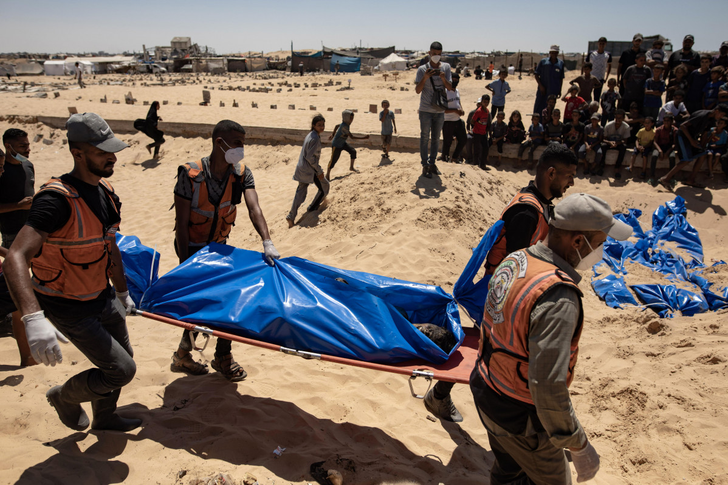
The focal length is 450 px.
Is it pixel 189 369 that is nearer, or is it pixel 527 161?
pixel 189 369

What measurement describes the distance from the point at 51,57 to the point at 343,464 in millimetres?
95737

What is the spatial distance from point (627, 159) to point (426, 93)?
4989 mm

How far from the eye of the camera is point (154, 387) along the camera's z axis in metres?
3.66

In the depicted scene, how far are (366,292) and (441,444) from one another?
1.23 meters

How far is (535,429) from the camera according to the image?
2.02m

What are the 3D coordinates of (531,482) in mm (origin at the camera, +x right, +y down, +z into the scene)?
(807, 1156, 2178)

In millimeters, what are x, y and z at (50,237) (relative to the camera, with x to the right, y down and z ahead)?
(-1737, -30, 2506)

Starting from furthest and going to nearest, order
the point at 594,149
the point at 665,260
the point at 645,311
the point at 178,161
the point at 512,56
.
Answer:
the point at 512,56 > the point at 178,161 > the point at 594,149 > the point at 665,260 > the point at 645,311

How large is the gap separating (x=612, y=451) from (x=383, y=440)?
5.57 feet

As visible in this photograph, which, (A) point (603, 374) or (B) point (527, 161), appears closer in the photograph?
(A) point (603, 374)

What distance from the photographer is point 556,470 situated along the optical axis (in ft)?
6.70

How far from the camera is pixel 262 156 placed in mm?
10914

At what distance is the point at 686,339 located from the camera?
4.37m

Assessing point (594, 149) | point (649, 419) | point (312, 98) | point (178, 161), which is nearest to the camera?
point (649, 419)

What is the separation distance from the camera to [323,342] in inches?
115

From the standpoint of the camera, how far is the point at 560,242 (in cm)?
199

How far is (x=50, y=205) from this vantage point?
241cm

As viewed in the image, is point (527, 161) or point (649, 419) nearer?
point (649, 419)

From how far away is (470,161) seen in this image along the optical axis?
959cm

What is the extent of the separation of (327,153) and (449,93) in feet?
10.5

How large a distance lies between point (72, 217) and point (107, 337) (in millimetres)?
739

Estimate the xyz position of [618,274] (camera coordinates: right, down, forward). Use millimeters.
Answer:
(3571, 452, 6348)
